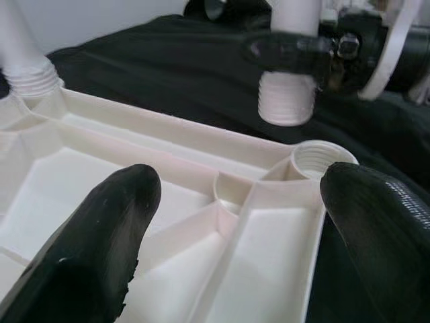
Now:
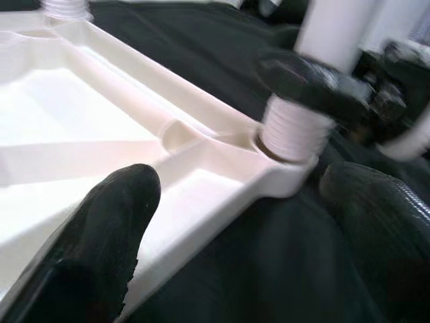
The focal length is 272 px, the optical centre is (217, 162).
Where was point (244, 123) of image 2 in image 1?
[281, 151]
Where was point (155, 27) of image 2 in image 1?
[123, 66]
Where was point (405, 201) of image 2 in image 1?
on the gripper
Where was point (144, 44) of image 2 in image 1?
[126, 90]
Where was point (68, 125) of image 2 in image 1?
hidden
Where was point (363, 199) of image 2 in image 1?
on the gripper
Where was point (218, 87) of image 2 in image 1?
[221, 113]
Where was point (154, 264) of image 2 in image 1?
out of view
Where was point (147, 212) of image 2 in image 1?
on the gripper
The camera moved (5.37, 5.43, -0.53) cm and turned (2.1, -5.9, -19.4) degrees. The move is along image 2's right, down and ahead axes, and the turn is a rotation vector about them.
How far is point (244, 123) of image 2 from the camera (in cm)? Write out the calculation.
In image 1: (281, 151)
Lens distortion: small
With the camera's turn undone = (281, 151) rotated by (-2.1, 5.9, 19.4) degrees = (309, 188)
Shift in x = 309 − 244 = 65 px
Pixels from centre = 309 − 217 = 92 px
Depth = (focal length × move right − pixels from centre × move ahead) / shift = (272 × 5.37 − 92 × (-0.53)) / 65 = (1460.64 − (-48.76)) / 65 = 1509.4 / 65 = 23.2 cm
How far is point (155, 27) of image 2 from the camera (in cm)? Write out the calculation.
In image 1: (123, 66)
Lens distortion: small
With the camera's turn undone = (123, 66) rotated by (-2.1, 5.9, 19.4) degrees = (188, 59)
Shift in x = 188 − 155 = 33 px
Pixels from centre = 188 − 217 = -29 px
Depth = (focal length × move right − pixels from centre × move ahead) / shift = (272 × 5.37 − (-29) × (-0.53)) / 33 = (1460.64 − 15.37) / 33 = 1445.27 / 33 = 43.8 cm
